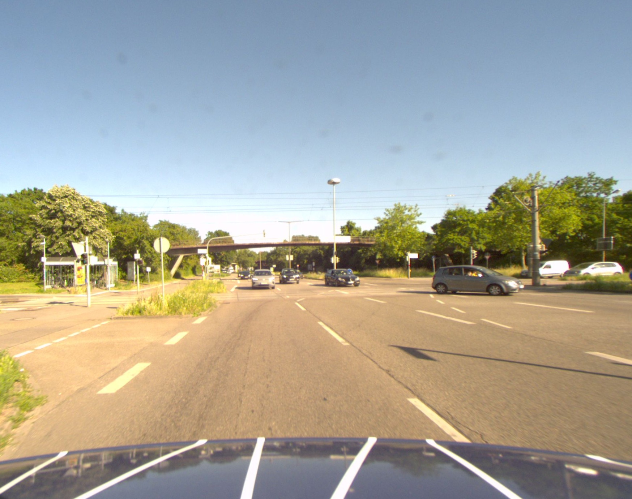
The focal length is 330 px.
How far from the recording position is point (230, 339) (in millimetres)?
7850

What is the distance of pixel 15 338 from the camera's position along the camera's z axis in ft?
24.8

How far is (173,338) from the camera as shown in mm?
7961

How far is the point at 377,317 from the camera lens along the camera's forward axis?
11.3 metres

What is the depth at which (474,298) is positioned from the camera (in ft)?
58.3

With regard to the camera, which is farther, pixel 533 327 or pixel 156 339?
pixel 533 327

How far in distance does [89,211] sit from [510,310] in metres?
38.5

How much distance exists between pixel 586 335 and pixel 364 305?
7.80 meters

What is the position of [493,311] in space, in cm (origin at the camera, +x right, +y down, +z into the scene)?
(613, 227, 1282)

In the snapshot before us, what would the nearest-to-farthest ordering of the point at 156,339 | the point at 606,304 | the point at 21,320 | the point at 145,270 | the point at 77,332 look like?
the point at 156,339, the point at 77,332, the point at 21,320, the point at 606,304, the point at 145,270

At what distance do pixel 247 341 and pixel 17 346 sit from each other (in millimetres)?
5647

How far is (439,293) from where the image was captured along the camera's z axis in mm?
21049

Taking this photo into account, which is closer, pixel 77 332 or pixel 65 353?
pixel 65 353

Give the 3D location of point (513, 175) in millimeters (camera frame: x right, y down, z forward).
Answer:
(21916, -8158, 42729)

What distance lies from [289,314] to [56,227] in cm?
2966

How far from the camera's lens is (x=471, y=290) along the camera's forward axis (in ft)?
60.9

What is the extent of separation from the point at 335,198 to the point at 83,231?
28.5m

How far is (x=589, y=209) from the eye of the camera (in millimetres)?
57921

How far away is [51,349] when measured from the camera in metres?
6.61

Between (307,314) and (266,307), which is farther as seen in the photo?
(266,307)

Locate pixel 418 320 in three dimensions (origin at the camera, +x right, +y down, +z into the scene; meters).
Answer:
(3.02, 2.22, 10.63)

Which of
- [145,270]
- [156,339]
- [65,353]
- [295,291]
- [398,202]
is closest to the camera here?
[65,353]

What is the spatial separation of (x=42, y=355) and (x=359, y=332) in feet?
24.2
